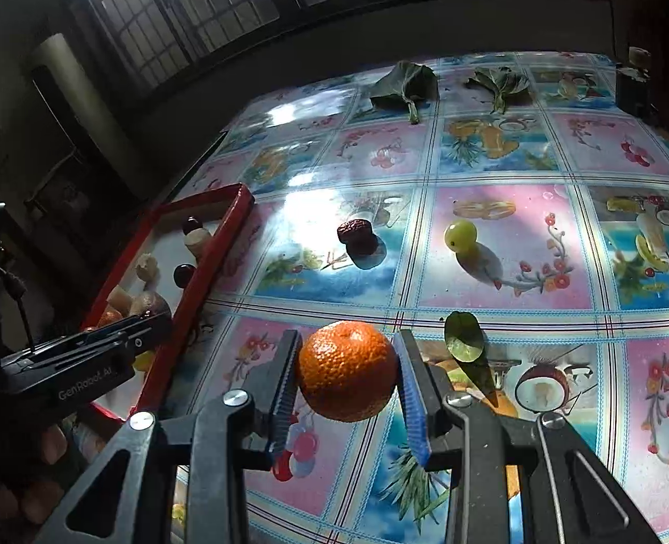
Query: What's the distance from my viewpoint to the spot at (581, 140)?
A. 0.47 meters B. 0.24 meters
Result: B. 0.24 meters
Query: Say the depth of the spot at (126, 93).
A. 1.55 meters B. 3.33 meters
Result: A. 1.55 meters
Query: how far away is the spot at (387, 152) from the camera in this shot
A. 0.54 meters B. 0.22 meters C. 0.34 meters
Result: C. 0.34 meters
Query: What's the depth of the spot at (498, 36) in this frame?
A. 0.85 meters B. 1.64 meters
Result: A. 0.85 meters
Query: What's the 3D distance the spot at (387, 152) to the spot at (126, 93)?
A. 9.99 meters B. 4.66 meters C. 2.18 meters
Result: C. 2.18 meters
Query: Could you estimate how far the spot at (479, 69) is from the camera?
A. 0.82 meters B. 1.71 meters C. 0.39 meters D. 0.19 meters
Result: C. 0.39 meters
